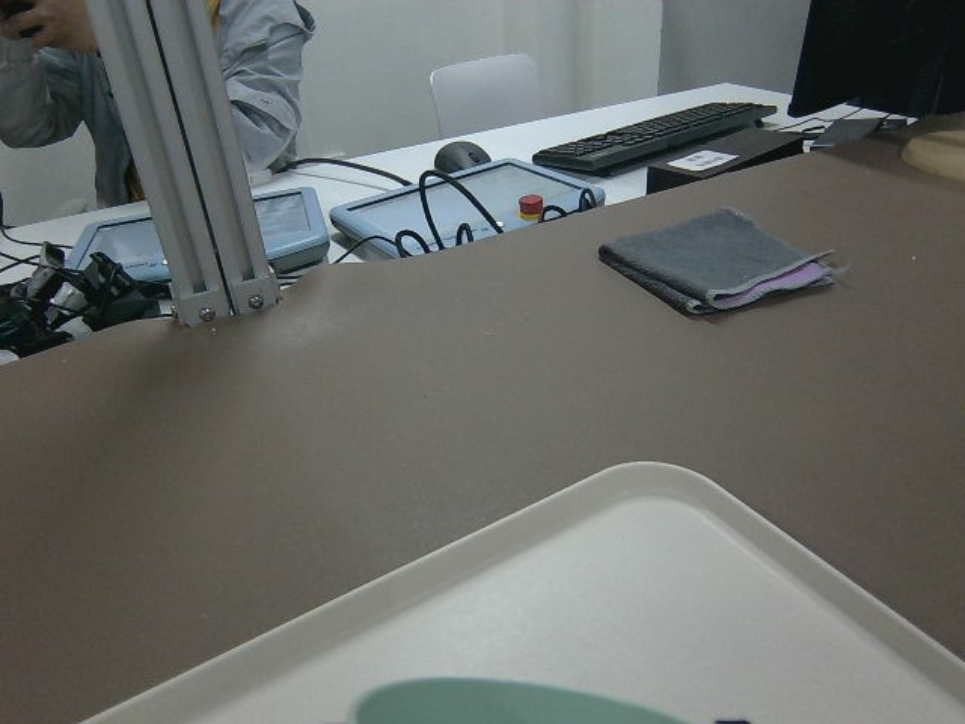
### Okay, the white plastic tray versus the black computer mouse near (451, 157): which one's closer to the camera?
the white plastic tray

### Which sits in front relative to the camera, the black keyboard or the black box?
the black box

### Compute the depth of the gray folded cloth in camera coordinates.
about 49.8 centimeters

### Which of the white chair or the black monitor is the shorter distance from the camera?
the black monitor

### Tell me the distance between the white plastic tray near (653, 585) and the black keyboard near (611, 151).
about 88.2 centimeters

